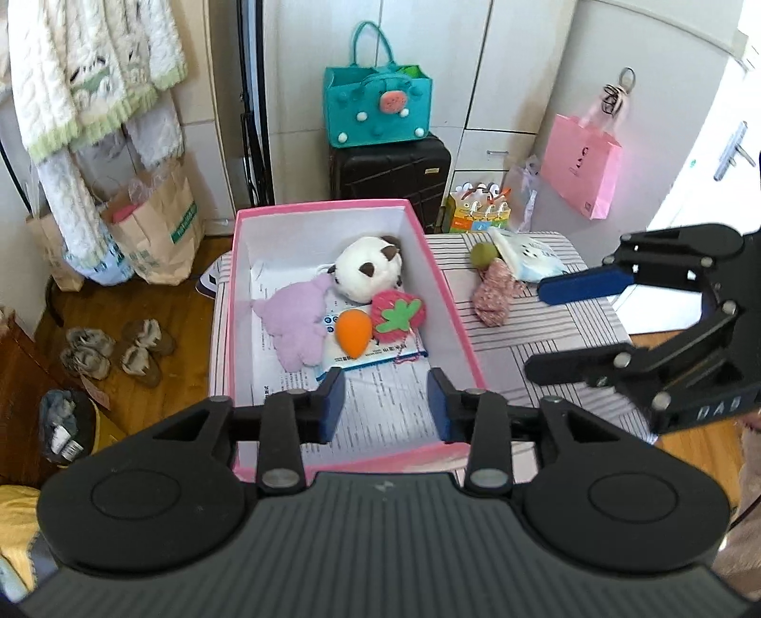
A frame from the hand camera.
Of the pink box near (284, 241) and the pink paper bag near (582, 157), the shallower in depth is the pink box.
To grasp the white plush near (368, 266), the gripper must open about 8.4 centimetres.
